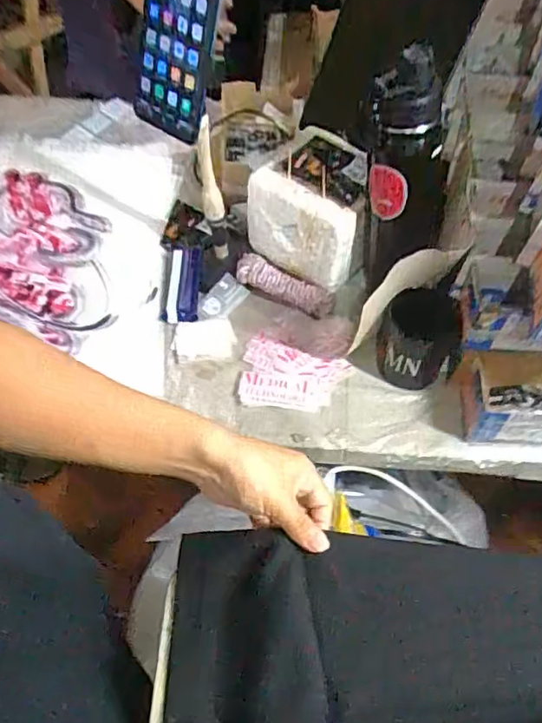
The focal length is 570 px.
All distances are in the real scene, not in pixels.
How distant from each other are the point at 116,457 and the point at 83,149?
0.67m

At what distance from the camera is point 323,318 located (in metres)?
0.78

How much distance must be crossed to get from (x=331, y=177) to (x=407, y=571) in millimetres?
508

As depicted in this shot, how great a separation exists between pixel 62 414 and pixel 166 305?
1.294 ft

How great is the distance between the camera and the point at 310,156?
75.1 centimetres

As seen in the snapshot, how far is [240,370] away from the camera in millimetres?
746

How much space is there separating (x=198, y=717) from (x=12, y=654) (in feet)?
0.49

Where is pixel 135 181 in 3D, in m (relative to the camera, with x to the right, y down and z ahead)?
(-0.195, -0.248, 0.923)

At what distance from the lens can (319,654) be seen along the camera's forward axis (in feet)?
1.40

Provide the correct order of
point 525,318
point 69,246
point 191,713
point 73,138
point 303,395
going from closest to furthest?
1. point 191,713
2. point 525,318
3. point 303,395
4. point 69,246
5. point 73,138

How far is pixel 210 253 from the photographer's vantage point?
84.2 cm

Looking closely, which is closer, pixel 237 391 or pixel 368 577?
pixel 368 577

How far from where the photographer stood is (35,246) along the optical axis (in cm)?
86.9

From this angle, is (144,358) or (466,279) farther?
(144,358)

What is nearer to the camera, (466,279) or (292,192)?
(466,279)

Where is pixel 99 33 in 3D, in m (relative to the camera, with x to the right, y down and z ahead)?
(-0.281, -0.523, 1.101)

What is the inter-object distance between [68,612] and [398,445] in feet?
1.35

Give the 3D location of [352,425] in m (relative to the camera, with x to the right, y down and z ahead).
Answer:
(0.101, 0.084, 0.702)

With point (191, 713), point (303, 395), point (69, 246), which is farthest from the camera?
point (69, 246)

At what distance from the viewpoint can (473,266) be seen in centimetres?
63.4

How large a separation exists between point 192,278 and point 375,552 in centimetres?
49.1

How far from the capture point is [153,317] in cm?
80.4

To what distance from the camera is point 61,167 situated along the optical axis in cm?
95.0
